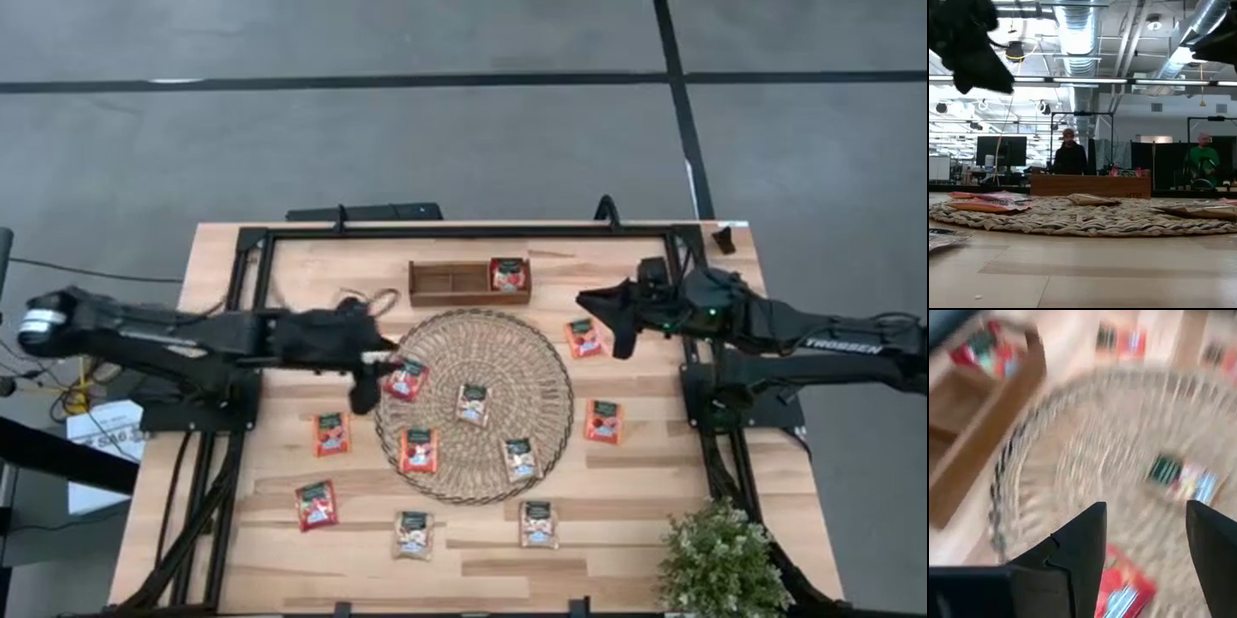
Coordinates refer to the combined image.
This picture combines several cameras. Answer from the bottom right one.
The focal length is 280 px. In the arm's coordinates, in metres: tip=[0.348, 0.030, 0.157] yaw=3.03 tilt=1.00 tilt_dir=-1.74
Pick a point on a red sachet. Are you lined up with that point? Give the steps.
Red sachet: pixel (1120, 593)
Where the gripper would land if lowered straight down: (1118, 600)
Offset right in the image ≈ 0.001 m
Offset up in the image ≈ 0.005 m
Image right, in the arm's axes = (cos(yaw), sin(yaw)) = (cos(3.03), sin(3.03)) = (-0.994, 0.111)
Image up, in the arm's axes = (-sin(yaw), cos(yaw)) = (-0.111, -0.994)
Move = offset right × image right + offset up × image up = 0.001 × (-0.994, 0.111) + 0.005 × (-0.111, -0.994) = (-0.002, -0.005) m
Goal = tip + move = (0.348, 0.030) + (-0.002, -0.005) = (0.346, 0.025) m
Length of the move = √((-0.002)² + (-0.005)²) = 0.005 m
Lined up (within 0.02 m)? 0.005 < 0.02, so yes
